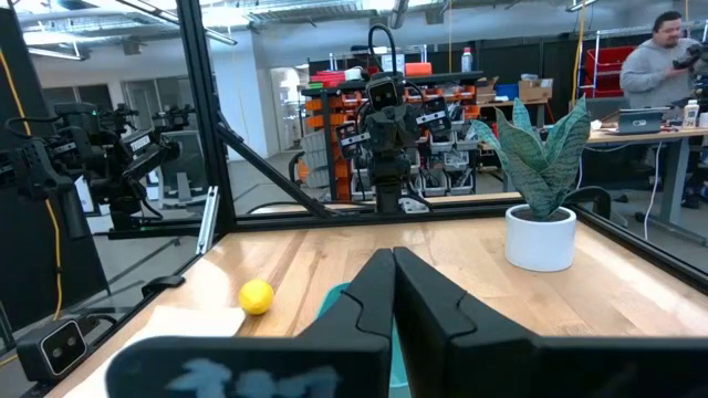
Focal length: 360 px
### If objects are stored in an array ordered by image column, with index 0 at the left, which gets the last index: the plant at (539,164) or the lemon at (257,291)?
the plant

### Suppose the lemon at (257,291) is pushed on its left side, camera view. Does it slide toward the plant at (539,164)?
yes

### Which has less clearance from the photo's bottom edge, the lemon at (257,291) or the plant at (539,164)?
the lemon

